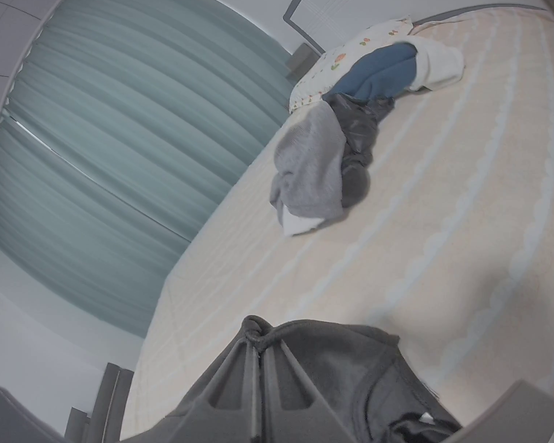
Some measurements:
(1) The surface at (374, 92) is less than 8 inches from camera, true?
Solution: Nope.
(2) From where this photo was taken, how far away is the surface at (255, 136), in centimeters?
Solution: 136 centimeters.
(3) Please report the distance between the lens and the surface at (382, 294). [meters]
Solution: 0.17 meters.
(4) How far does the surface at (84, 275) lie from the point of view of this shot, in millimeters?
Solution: 1269 millimeters.
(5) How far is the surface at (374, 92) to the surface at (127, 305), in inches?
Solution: 98 inches.
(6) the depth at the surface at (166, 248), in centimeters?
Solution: 146 centimeters.
